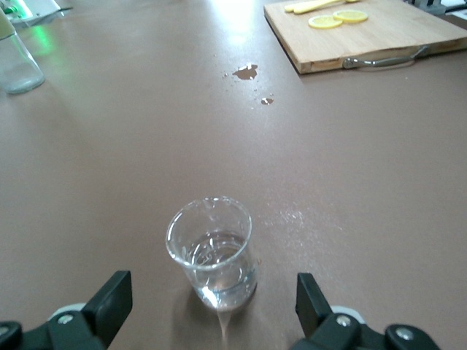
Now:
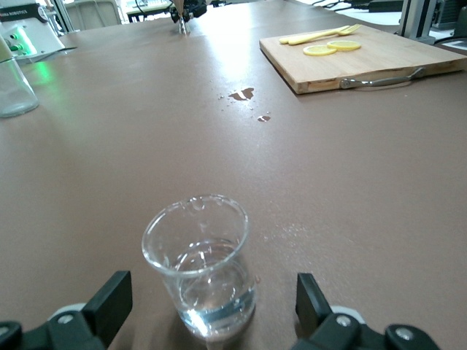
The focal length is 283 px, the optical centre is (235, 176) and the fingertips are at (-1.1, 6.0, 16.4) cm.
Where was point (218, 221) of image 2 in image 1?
[226, 216]
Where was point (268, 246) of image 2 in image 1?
[268, 232]
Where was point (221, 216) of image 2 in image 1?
[229, 213]
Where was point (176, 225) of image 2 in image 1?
[191, 220]
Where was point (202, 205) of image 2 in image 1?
[213, 205]
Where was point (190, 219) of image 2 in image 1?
[203, 215]
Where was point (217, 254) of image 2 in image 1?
[225, 240]
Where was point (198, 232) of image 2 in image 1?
[208, 224]
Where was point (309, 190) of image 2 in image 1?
[307, 179]
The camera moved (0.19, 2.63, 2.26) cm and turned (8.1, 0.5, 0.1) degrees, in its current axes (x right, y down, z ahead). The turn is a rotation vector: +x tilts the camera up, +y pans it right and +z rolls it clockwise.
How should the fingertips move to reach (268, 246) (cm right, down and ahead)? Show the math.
Same point in image 1: (268, 232)
Lens distortion: small
Without the rotation = (268, 232) rotated by (-8.1, -0.5, -0.1) degrees = (267, 275)
Disparity in y = 275 − 246 = 29 px
Pixels from centre = 275 − 176 = 99 px
Depth = (focal length × move down − pixels from centre × move ahead) ÷ disparity = (283 × 2.63 − 99 × 2.26) ÷ 29 = (744.29 − 223.74) ÷ 29 = 520.55 ÷ 29 = 17.9 cm
Right of the camera = (x − centre x) × depth ÷ focal length = (268 − 235) × 17.9 ÷ 283 = 2.1 cm
Down from the camera = (y − centre y) × depth ÷ focal length = (246 − 176) × 17.9 ÷ 283 = 4.4 cm
Offset = (right, down, depth) − fingertips = (2.1, 4.4, 17.9) − (-1.1, 6.0, 16.4) = (3.2, -1.6, 1.5) cm
Between the fingers? no
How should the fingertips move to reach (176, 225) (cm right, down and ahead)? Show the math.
Same point in image 1: (191, 220)
Lens distortion: small
Without the rotation = (191, 220) rotated by (-8.1, -0.5, -0.1) degrees = (187, 262)
Disparity in y = 262 − 225 = 37 px
Pixels from centre = 262 − 176 = 86 px
Depth = (focal length × move down − pixels from centre × move ahead) ÷ disparity = (283 × 2.63 − 86 × 2.26) ÷ 37 = (744.29 − 194.36) ÷ 37 = 549.93 ÷ 37 = 14.9 cm
Right of the camera = (x − centre x) × depth ÷ focal length = (176 − 235) × 14.9 ÷ 283 = -3.1 cm
Down from the camera = (y − centre y) × depth ÷ focal length = (225 − 176) × 14.9 ÷ 283 = 2.6 cm
Offset = (right, down, depth) − fingertips = (-3.1, 2.6, 14.9) − (-1.1, 6.0, 16.4) = (-2.0, -3.4, -1.5) cm
Between the fingers? no
